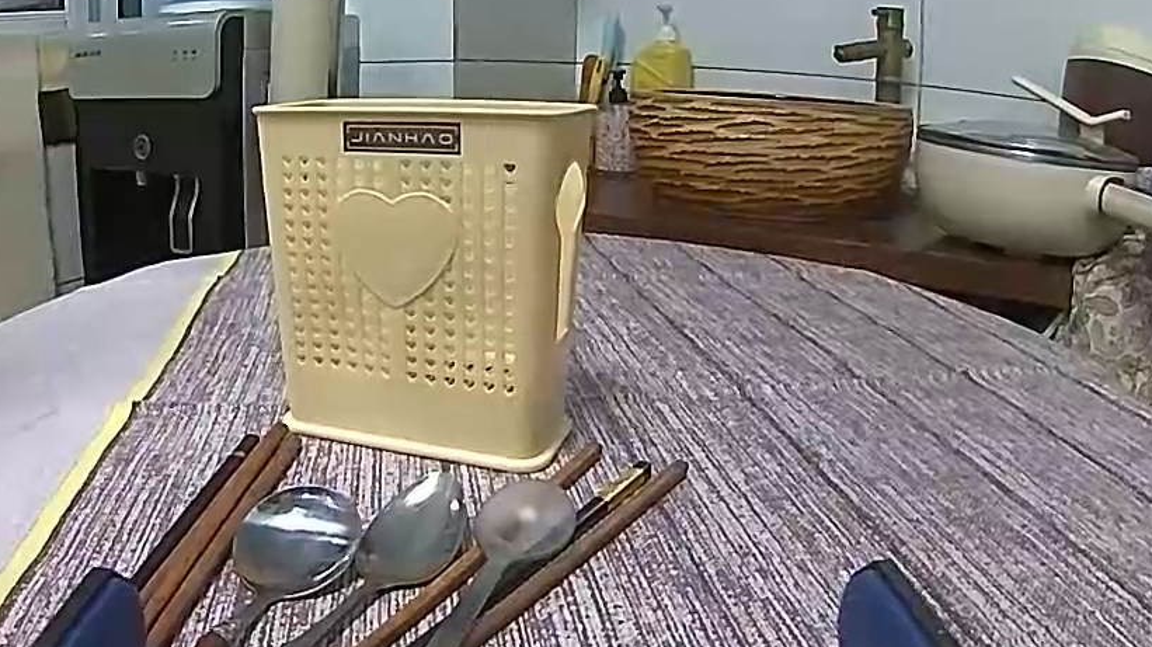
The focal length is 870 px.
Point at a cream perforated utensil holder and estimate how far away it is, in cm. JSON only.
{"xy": [425, 225], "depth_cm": 34.8}
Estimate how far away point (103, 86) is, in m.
1.042
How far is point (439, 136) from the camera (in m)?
0.335
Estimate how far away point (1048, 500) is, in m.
0.323
